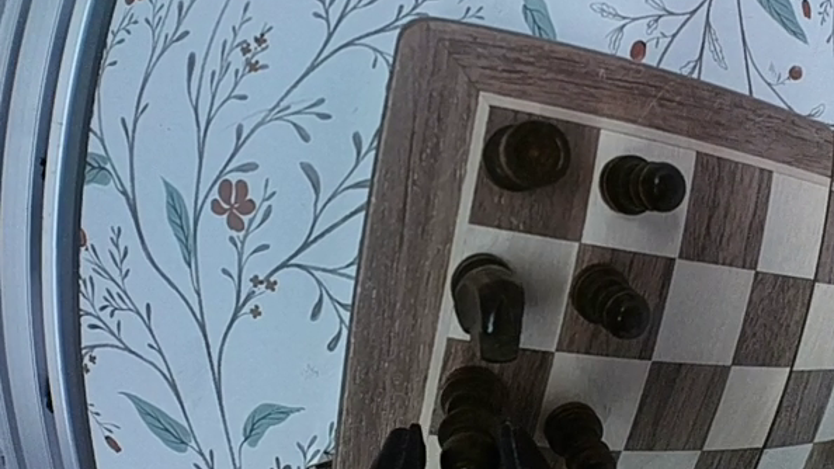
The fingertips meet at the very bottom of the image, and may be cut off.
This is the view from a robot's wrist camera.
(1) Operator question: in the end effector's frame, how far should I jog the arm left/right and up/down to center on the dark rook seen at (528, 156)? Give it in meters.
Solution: right: 0.014 m and up: 0.055 m
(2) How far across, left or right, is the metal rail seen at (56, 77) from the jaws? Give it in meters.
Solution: left: 0.155 m
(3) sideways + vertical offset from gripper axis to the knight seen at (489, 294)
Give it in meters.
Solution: right: 0.006 m and up: 0.034 m
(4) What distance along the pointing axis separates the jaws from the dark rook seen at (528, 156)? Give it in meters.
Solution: 0.025 m
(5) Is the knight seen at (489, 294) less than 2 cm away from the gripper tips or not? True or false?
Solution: false
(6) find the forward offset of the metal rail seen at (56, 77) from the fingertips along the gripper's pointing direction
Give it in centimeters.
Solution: 8.4 cm
